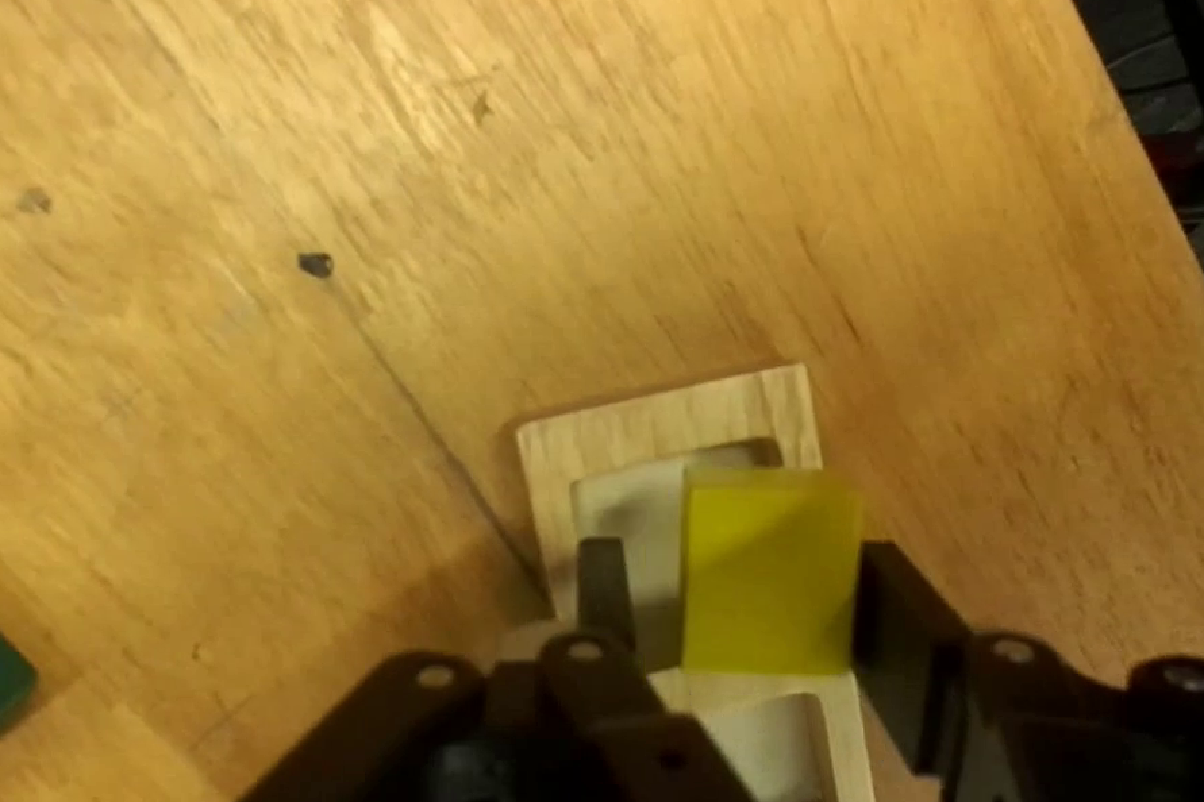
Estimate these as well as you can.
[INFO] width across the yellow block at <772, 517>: 1.1 in
